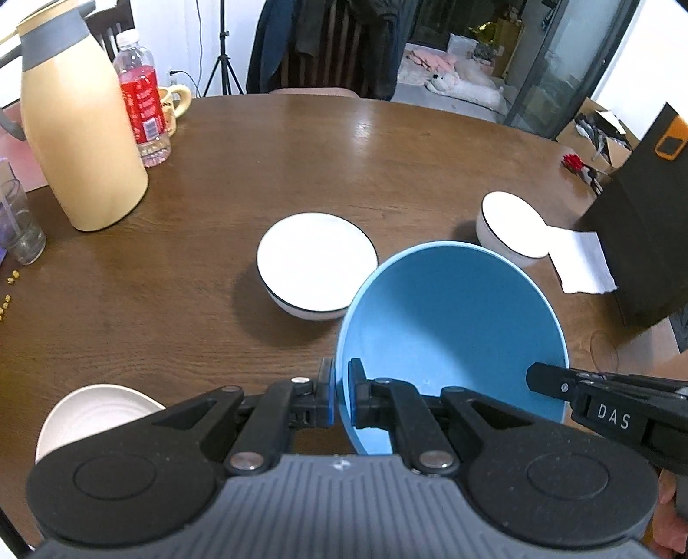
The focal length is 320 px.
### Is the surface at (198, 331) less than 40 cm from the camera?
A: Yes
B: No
A

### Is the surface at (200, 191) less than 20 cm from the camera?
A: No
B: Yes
A

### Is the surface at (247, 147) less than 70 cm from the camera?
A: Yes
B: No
A

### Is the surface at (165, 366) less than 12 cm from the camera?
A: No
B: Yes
A

